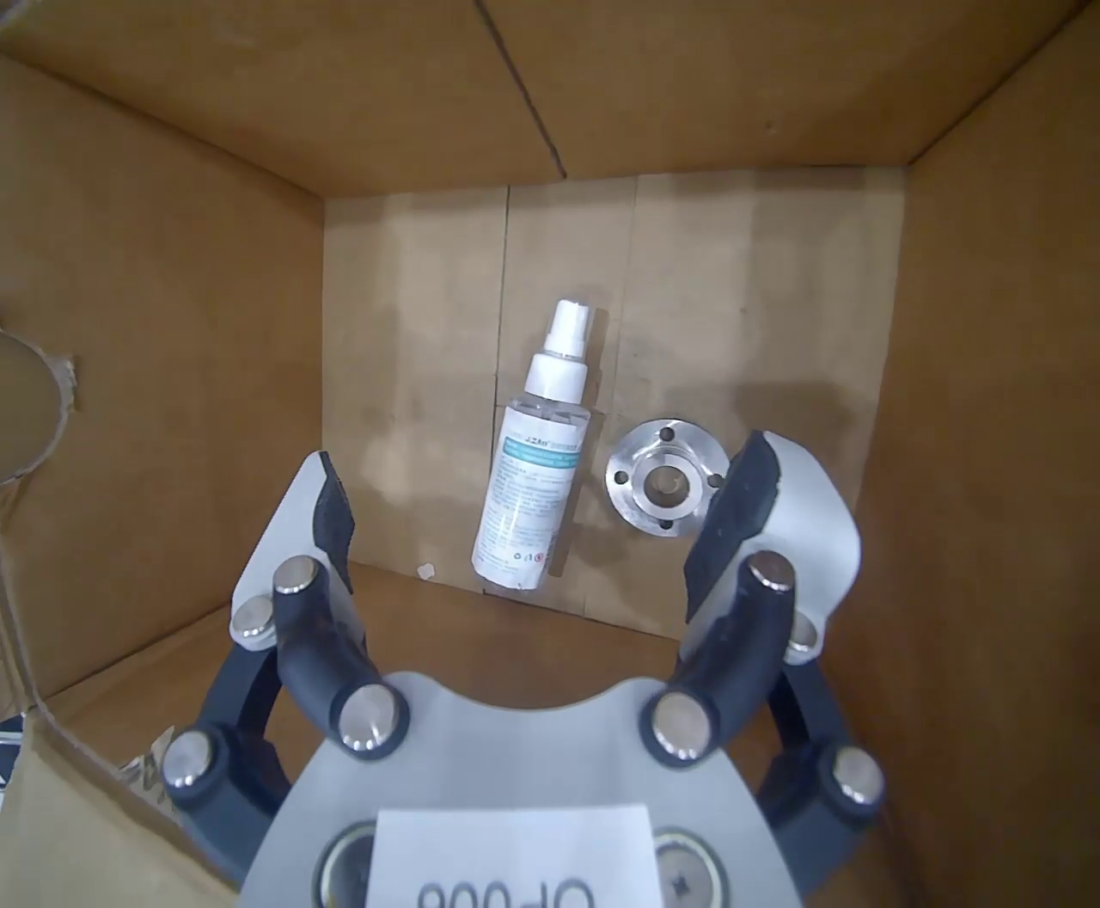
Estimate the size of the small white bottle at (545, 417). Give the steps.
True size ≈ 13.2 cm
Edges: (500, 586), (577, 303)
Size in the image = √((577 − 500)² + (586 − 303)²) = 293 px
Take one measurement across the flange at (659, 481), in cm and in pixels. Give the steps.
True size ≈ 5.5 cm
Edges: (637, 528), (689, 422)
Size in the image = √((689 − 637)² + (528 − 422)²) = 118 px
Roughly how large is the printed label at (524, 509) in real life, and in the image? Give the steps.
True size ≈ 8.0 cm
Edges: (507, 588), (545, 421)
Size in the image = √((545 − 507)² + (588 − 421)²) = 171 px
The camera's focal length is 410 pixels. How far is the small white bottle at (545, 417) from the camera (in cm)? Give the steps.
Depth = focal length × true size / size in the image = 410 × 13.2 / 293 = 18.5 cm
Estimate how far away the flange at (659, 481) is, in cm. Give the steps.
Depth = focal length × true size / size in the image = 410 × 5.5 / 118 = 19.1 cm
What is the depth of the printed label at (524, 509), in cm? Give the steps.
Depth = focal length × true size / size in the image = 410 × 8.0 / 171 = 19.2 cm
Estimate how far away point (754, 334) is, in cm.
17.2
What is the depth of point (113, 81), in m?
0.124
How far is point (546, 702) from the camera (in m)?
0.162
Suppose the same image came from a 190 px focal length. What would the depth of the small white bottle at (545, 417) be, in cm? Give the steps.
Depth = focal length × true size / size in the image = 190 × 13.2 / 293 = 8.6 cm
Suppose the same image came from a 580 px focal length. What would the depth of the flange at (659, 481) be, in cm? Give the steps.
Depth = focal length × true size / size in the image = 580 × 5.5 / 118 = 27.0 cm
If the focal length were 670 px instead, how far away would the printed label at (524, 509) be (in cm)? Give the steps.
Depth = focal length × true size / size in the image = 670 × 8.0 / 171 = 31.3 cm
